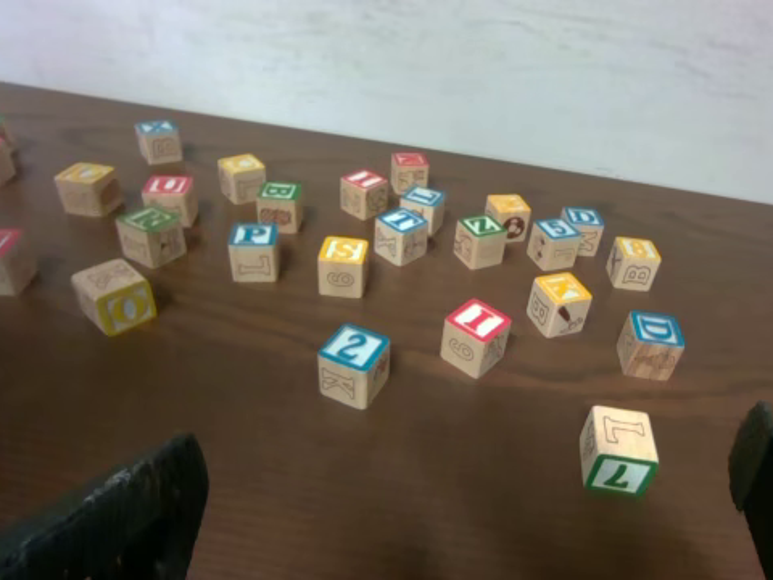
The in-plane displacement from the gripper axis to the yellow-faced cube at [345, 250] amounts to 8.2 cm left and 5.3 cm down.
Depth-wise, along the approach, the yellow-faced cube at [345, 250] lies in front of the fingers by 26.1 cm.
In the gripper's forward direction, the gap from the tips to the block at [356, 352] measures 16.7 cm.
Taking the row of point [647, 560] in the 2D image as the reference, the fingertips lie above it.
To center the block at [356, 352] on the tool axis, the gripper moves 5.8 cm left and 7.6 cm down.
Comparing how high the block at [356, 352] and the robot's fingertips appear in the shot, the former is higher.
